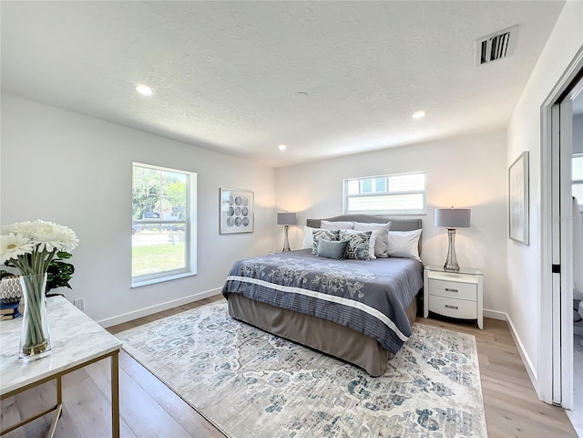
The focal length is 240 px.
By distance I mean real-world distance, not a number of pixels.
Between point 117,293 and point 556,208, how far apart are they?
4.22 m

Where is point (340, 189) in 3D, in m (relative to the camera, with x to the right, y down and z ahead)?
(0.88, -0.54, 4.42)

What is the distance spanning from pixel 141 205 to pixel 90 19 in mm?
2318

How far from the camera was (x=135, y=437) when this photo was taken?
4.63ft

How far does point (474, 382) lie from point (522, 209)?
1.53 m

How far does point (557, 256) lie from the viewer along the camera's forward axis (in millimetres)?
1636

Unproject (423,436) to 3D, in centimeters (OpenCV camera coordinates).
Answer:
(76, 125, 140)

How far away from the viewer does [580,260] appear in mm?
2174

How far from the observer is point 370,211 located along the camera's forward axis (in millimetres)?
4125

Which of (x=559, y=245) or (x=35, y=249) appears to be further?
(x=559, y=245)

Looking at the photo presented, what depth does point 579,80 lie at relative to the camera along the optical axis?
1.39 m

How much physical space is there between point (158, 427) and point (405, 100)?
10.4ft

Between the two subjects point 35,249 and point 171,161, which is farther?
point 171,161

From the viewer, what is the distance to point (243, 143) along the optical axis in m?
3.64

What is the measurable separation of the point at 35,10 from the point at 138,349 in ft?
8.57

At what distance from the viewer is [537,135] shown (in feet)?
5.92

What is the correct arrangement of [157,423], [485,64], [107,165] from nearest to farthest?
[157,423], [485,64], [107,165]

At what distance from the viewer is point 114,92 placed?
220cm

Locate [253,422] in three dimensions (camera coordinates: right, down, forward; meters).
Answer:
(-0.24, 1.26, 1.52)

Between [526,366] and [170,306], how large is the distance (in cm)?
395

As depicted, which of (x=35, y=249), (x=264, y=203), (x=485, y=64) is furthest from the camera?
(x=264, y=203)

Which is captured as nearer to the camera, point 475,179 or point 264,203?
point 475,179

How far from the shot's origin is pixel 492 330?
9.03ft
